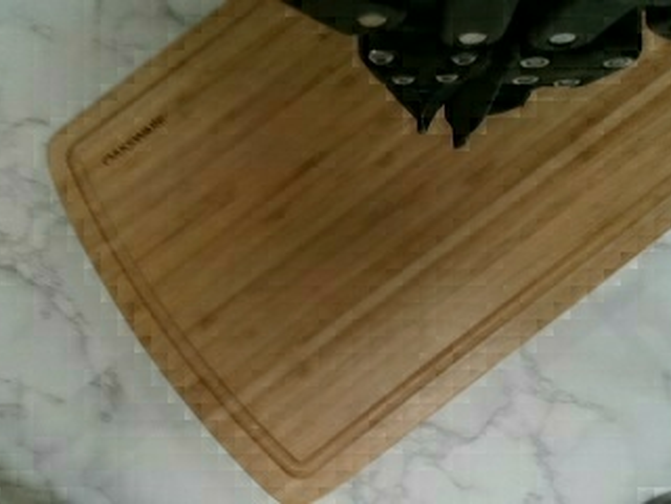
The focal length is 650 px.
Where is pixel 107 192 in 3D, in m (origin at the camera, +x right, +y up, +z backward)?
(-0.151, 0.040, -0.425)

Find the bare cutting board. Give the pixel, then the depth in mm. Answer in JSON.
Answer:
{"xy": [370, 253], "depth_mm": 400}

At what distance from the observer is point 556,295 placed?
389 millimetres

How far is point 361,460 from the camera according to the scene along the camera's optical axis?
38.6 cm

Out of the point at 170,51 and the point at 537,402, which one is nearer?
the point at 537,402

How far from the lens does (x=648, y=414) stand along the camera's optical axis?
1.273 feet

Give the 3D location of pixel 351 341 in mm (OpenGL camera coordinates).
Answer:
(10, -54, -393)

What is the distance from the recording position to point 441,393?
388mm

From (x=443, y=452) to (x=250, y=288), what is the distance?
0.505 ft

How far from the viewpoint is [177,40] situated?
0.447m

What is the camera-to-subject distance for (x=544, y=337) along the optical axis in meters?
0.401

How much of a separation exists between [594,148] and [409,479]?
23.0 cm

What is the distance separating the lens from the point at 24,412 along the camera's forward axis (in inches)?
16.72

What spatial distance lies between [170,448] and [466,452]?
7.26 inches

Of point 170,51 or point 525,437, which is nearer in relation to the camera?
point 525,437

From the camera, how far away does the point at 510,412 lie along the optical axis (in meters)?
0.395

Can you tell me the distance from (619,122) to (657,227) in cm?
6.7
